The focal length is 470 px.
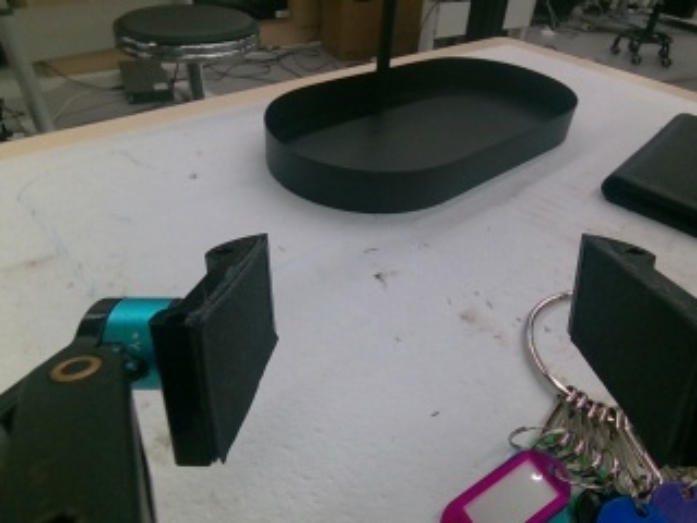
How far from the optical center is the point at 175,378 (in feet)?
0.24

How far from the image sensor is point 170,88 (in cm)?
193.6

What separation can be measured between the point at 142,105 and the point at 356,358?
2.01 meters

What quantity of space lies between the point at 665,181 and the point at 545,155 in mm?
92

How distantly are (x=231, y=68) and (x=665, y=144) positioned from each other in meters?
2.31

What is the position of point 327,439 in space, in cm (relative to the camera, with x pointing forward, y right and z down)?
(17.5, -0.7, 6.5)

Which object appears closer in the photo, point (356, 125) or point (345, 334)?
point (345, 334)

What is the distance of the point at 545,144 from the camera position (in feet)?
1.22

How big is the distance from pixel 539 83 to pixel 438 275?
298 mm

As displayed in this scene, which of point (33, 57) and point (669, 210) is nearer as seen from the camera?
point (669, 210)

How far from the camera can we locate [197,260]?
25.1 cm

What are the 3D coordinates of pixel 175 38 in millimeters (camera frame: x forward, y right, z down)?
(989, -355, -460)

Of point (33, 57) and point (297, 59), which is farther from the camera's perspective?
point (297, 59)

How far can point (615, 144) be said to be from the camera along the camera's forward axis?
40.1cm

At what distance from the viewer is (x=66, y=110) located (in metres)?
1.83

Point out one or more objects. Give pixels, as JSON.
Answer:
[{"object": "ring", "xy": [549, 327]}]

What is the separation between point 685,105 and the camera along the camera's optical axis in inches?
19.46

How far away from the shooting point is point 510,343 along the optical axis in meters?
0.21
